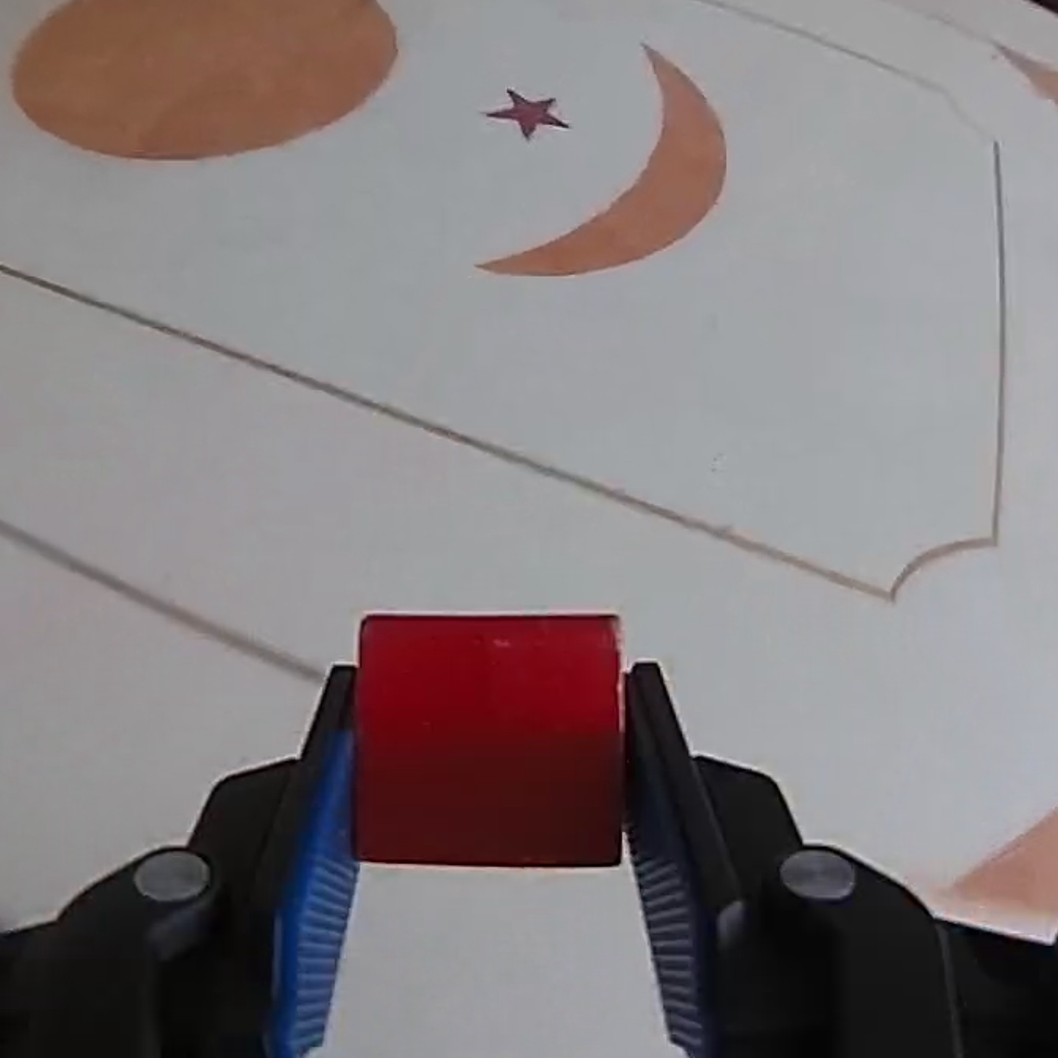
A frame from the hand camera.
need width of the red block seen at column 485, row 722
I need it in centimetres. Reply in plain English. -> That'd be about 3.0 centimetres.
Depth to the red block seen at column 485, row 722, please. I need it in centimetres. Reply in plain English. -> Approximately 10.7 centimetres.
